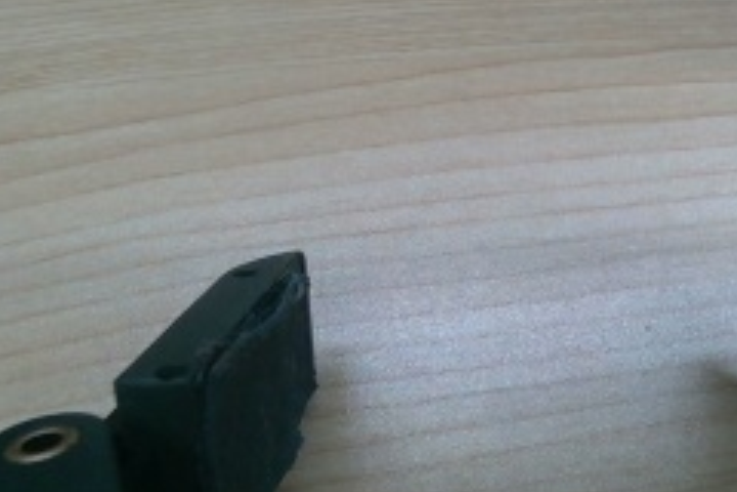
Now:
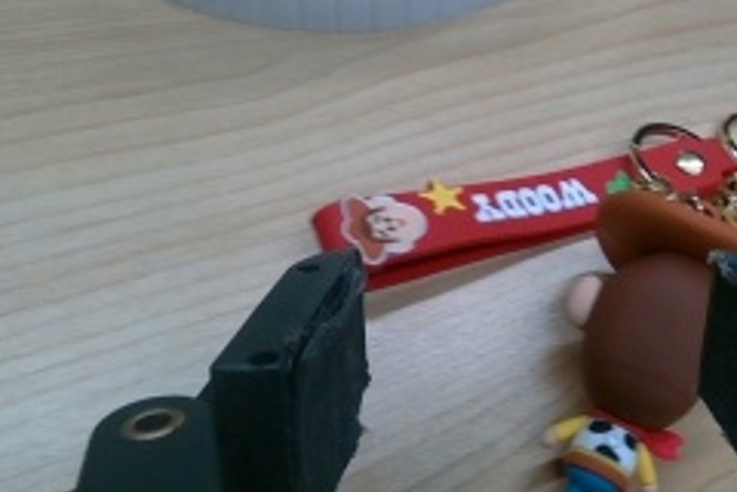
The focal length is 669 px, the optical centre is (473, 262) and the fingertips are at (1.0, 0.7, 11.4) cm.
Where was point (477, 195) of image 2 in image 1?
out of view
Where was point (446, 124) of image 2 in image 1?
out of view
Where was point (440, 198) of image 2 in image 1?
out of view
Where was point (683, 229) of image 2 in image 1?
out of view
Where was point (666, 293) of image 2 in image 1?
out of view
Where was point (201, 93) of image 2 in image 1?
[688, 63]
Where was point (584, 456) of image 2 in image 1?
out of view
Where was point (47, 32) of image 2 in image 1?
out of view
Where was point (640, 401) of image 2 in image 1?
out of view
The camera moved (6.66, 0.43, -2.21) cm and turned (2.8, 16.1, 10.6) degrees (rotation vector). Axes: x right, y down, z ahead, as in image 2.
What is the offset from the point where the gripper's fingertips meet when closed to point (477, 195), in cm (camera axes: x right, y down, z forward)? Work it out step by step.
Match in image 1: out of view, so can't triangulate
Depth by eye ≈ 15.3 cm
Right of the camera = (x - centre x) * depth / focal length = (477 - 473) * 15.3 / 669 = 0.1 cm
Down from the camera = (y - centre y) * depth / focal length = (195 - 262) * 15.3 / 669 = -1.5 cm
From the fingertips = (right, down, depth) - fingertips = (0.1, -1.5, 15.3) - (1.0, 0.7, 11.4) = (-0.9, -2.2, 3.9) cm
Would the fingertips close on that exact spot? no
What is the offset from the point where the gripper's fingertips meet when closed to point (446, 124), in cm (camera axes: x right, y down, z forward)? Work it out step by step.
Match in image 1: out of view, so can't triangulate
Depth by eye ≈ 17.7 cm
Right of the camera = (x - centre x) * depth / focal length = (446 - 473) * 17.7 / 669 = -0.7 cm
Down from the camera = (y - centre y) * depth / focal length = (124 - 262) * 17.7 / 669 = -3.7 cm
From the fingertips = (right, down, depth) - fingertips = (-0.7, -3.7, 17.7) - (1.0, 0.7, 11.4) = (-1.7, -4.4, 6.3) cm
Would the fingertips close on that exact spot? no
